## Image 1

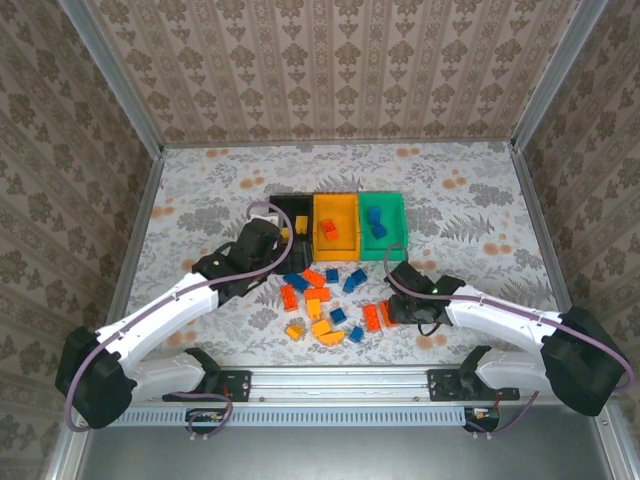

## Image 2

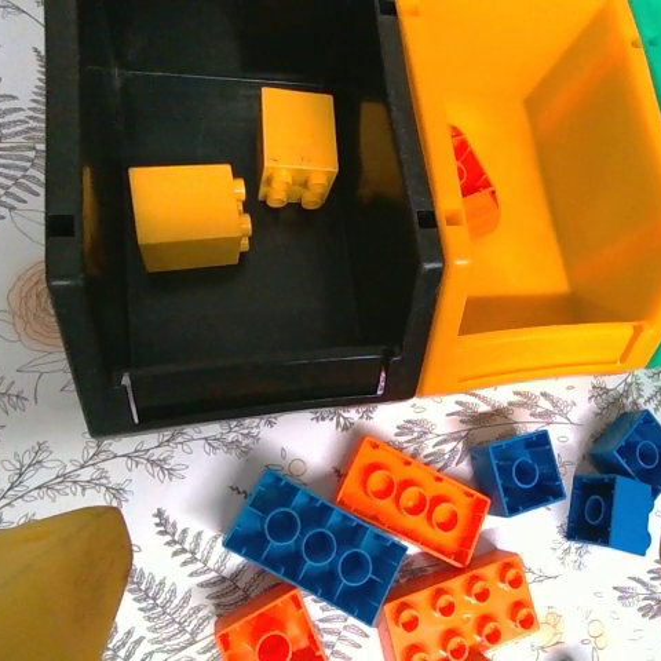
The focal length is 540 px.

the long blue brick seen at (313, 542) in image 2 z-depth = 20.5 cm
